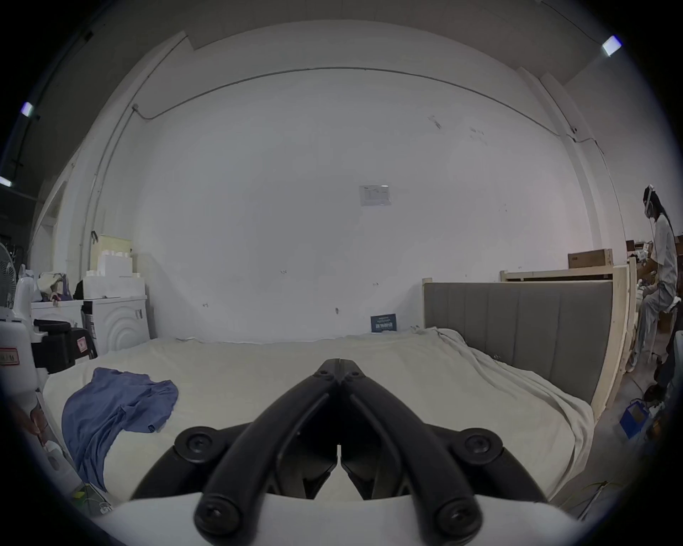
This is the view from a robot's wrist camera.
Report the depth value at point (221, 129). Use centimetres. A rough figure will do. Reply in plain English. The camera is separated from point (221, 129) by 131 cm.
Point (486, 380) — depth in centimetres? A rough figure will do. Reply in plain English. Relative to the camera, point (486, 380) sits at a depth of 47 cm.
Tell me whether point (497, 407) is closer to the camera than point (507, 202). yes
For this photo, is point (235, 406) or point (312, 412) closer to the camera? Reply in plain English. When point (235, 406) and point (312, 412) are compared by distance to the camera, the closer is point (312, 412).
